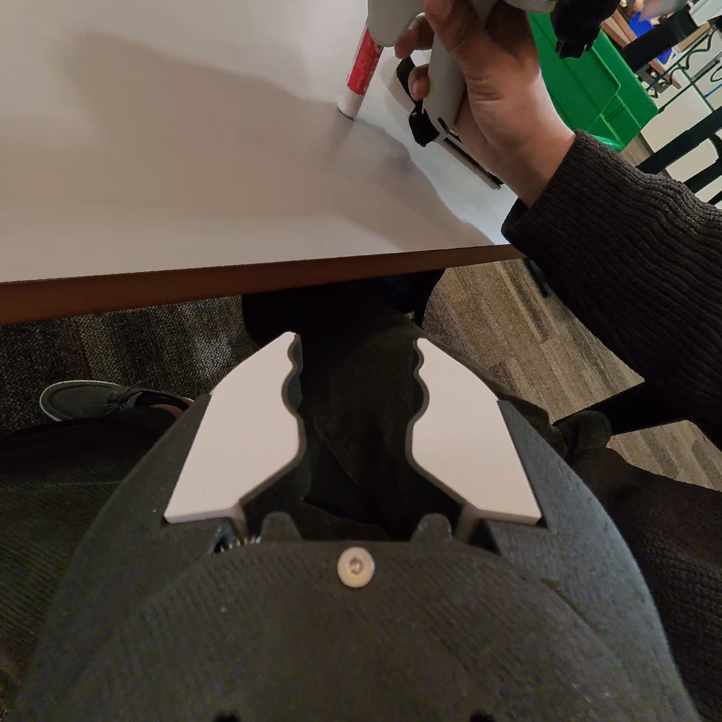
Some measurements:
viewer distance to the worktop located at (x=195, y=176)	6.7 inches
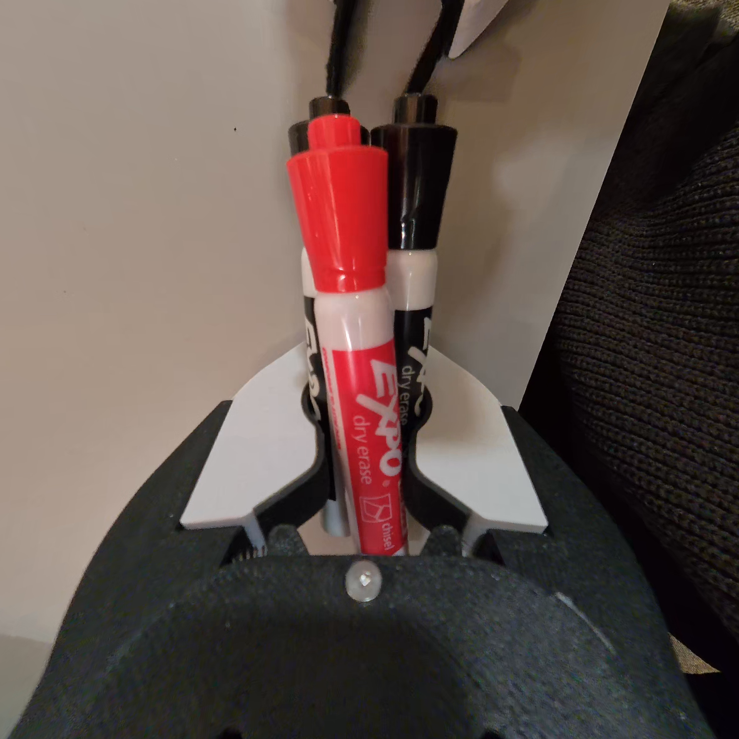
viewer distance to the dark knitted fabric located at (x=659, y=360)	5.4 inches
